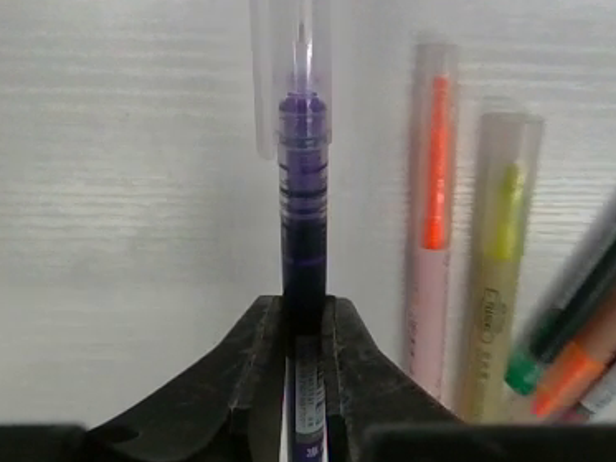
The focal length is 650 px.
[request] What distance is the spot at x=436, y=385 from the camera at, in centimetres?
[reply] Estimated at 19.6cm.
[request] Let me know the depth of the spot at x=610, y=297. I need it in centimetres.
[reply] Around 18.5cm.
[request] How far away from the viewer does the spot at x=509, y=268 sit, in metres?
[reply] Its depth is about 0.179m.
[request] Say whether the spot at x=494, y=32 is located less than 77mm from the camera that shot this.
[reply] Nope
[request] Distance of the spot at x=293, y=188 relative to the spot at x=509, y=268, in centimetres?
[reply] That's roughly 7.9cm.
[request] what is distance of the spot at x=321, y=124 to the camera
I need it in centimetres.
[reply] Somewhere near 12.7cm.
